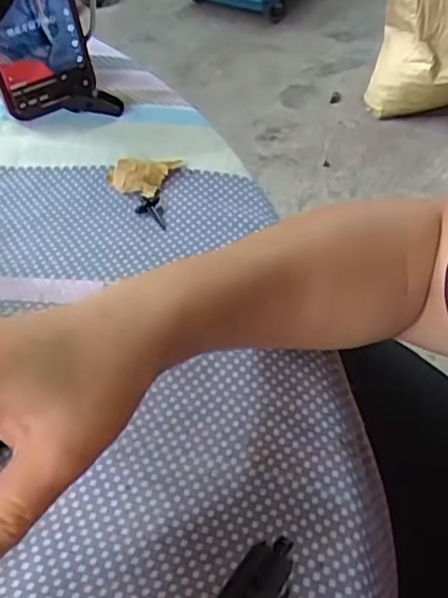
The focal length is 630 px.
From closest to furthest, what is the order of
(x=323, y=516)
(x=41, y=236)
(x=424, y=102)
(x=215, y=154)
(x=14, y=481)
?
1. (x=14, y=481)
2. (x=323, y=516)
3. (x=41, y=236)
4. (x=215, y=154)
5. (x=424, y=102)

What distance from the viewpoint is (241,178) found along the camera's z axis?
43.4cm

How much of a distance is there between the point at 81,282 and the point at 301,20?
85.14 inches

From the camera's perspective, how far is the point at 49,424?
0.667ft

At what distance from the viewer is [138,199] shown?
16.55 inches

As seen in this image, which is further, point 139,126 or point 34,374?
point 139,126

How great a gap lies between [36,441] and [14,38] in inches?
14.65

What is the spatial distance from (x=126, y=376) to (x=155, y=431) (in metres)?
0.100

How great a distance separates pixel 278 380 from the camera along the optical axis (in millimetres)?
330

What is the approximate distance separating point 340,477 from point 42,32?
390mm

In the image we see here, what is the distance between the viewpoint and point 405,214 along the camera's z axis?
1.124 ft

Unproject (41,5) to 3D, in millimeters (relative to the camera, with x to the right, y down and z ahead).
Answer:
(-138, -221, 469)

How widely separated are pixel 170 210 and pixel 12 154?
5.29 inches

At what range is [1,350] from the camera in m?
0.202

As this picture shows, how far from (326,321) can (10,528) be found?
0.180 m

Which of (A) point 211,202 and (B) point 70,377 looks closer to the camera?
(B) point 70,377

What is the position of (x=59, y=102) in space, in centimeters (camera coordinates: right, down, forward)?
(-13.2, -15.7, 49.8)

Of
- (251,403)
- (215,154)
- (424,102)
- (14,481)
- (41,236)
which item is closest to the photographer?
(14,481)

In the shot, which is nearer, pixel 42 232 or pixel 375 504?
pixel 375 504

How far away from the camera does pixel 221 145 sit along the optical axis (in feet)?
1.529

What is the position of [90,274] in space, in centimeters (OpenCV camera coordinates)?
(-8.1, -1.5, 38.2)

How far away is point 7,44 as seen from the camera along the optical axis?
1.530 feet

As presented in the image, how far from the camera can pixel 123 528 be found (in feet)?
0.921
